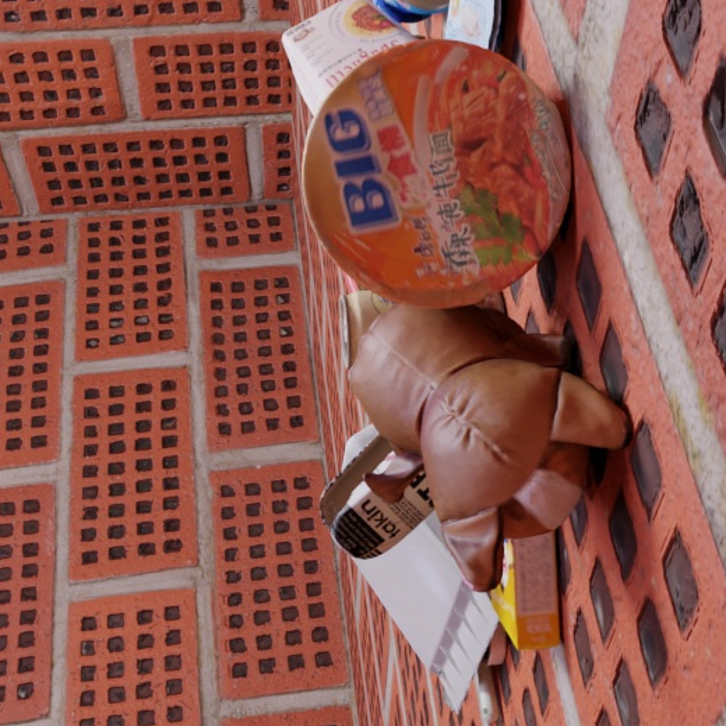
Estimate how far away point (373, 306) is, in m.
0.91
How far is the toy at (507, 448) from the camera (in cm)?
72.6
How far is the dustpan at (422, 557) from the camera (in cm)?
112.6
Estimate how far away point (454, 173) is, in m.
0.71
